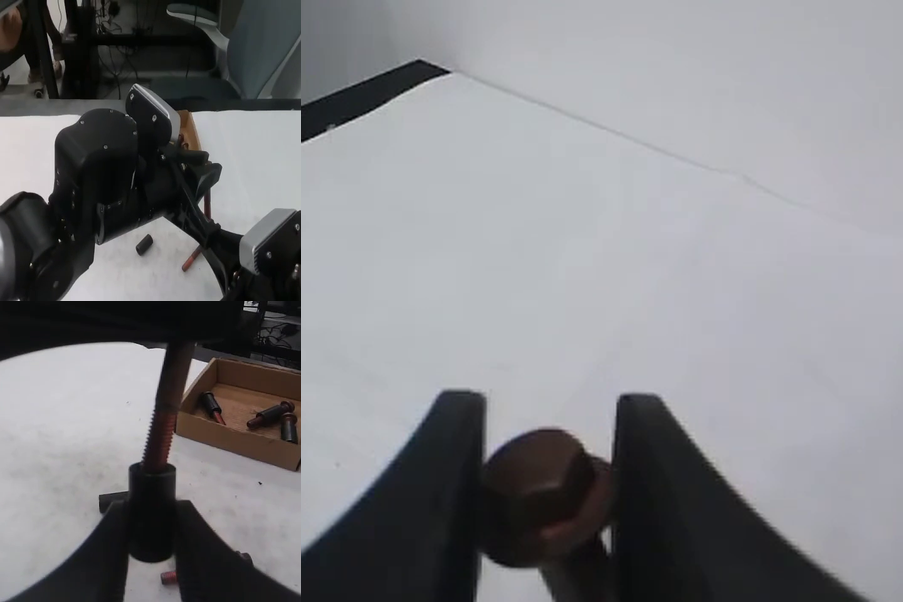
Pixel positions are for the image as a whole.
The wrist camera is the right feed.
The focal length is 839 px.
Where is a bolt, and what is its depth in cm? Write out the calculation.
Position in the image: (538, 502)
Opposite edges: (486, 553), (607, 551)
Size in pixels = √((607 − 486)² + (553 − 551)²) = 121 px
Physical size ≈ 1.6 cm
Depth = focal length × physical size ÷ size in pixels = 839 × 1.6 ÷ 121 = 11.1 cm
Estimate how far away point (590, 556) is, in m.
0.110
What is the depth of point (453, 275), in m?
0.504
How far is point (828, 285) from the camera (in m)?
0.544
